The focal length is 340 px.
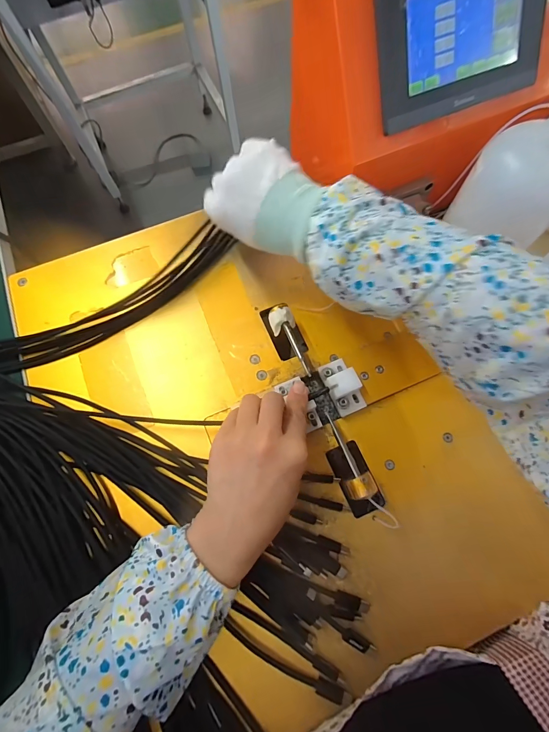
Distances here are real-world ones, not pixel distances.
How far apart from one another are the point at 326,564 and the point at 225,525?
10.1 cm

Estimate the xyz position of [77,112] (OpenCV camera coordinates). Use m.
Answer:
(-0.737, -0.951, 1.273)

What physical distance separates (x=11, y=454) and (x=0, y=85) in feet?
4.73

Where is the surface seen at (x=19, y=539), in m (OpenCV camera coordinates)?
(-0.203, 0.138, 0.271)

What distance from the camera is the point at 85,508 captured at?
10.99 inches

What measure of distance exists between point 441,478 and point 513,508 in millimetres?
59

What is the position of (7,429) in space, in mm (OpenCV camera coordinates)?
(-229, 55, 291)

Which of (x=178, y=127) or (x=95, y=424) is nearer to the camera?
(x=95, y=424)

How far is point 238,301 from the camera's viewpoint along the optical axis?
0.36m

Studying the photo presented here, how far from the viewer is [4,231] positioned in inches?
15.90

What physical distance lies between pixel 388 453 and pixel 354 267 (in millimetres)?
168

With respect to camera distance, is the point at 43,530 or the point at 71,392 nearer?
the point at 43,530

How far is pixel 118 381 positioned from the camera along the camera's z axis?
13.09 inches

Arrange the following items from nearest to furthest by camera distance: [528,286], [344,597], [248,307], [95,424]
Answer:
[528,286]
[344,597]
[95,424]
[248,307]

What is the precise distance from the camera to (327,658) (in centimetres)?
25.3

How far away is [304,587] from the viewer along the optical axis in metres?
0.27

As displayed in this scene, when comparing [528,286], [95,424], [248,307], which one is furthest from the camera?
[248,307]

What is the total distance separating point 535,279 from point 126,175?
1.60m

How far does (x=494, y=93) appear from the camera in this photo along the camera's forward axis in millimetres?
271

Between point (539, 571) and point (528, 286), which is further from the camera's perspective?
point (539, 571)

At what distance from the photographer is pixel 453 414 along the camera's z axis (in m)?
0.31

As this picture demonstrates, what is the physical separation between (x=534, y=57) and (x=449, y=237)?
190mm

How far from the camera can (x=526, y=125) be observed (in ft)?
0.82
